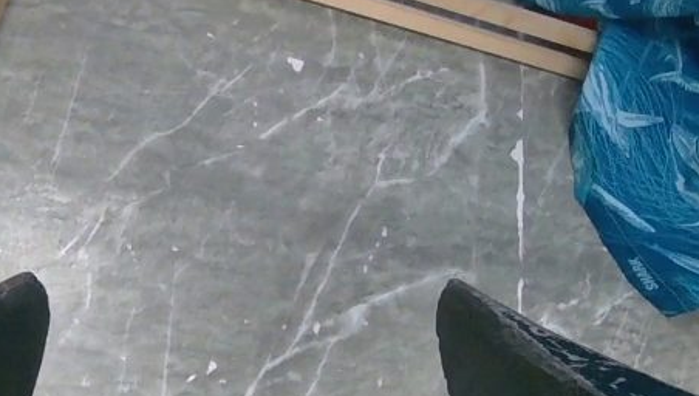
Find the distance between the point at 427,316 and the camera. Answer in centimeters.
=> roughly 42.7 cm
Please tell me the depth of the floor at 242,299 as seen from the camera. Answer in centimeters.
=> roughly 38.7 cm
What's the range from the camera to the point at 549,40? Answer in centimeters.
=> roughly 53.1 cm
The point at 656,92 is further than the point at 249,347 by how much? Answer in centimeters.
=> roughly 12.9 cm
